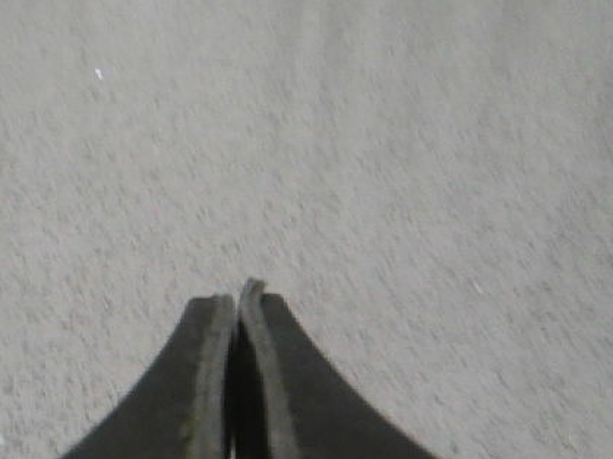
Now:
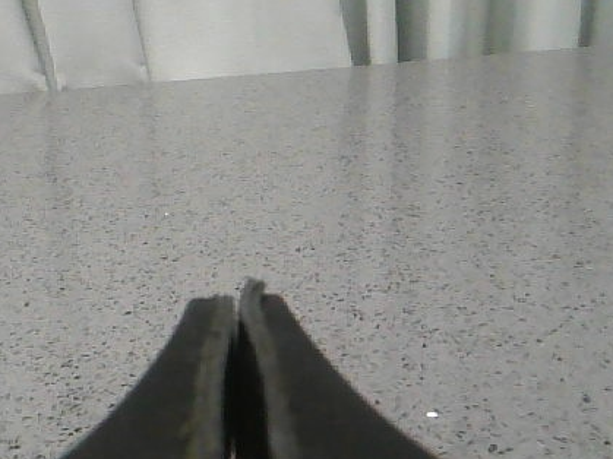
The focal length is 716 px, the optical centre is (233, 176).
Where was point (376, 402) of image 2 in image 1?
hidden
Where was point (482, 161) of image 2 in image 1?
[400, 126]
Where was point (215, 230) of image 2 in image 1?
[144, 204]
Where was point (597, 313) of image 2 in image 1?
[472, 332]
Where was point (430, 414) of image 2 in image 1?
hidden
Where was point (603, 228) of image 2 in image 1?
[494, 227]
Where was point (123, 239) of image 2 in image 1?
[54, 210]
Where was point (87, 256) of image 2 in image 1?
[19, 232]
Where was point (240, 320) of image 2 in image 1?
on the gripper
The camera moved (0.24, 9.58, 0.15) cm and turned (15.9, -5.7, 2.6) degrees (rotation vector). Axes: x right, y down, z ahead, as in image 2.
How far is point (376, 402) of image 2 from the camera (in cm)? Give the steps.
In image 1: hidden, so can't triangulate
Depth by eye ≈ 24.1 cm
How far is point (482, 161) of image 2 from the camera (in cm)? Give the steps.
In image 1: (400, 126)
Lens distortion: small
Corrected for the turn = (400, 126) rotated by (-15.9, 5.7, -2.6) degrees = (483, 319)
Parallax in y = 319 - 161 = 158 px
Pixels from centre = 319 - 176 = 143 px
Depth = (focal length × move down - pixels from centre × move ahead) / parallax = (716 × 9.58 - 143 × 0.15) / 158 = (6859.28 - 21.45) / 158 = 6837.83 / 158 = 43.3 cm
